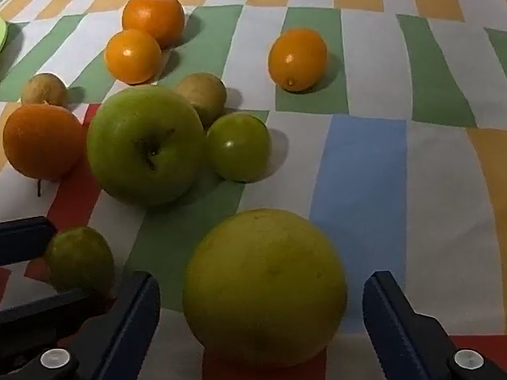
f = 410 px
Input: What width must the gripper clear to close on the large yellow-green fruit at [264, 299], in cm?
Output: 4.4 cm
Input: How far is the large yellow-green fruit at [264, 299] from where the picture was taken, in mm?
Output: 97 mm
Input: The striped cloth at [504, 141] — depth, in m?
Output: 0.185 m
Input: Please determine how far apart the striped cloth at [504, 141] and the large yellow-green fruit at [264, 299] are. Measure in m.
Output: 0.159 m
